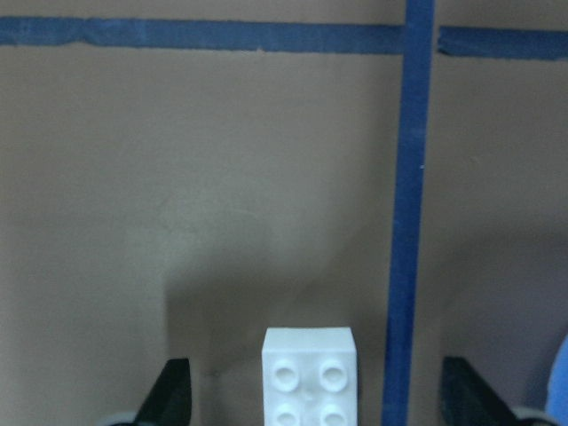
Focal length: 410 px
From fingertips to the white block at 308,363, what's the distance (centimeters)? 1.9
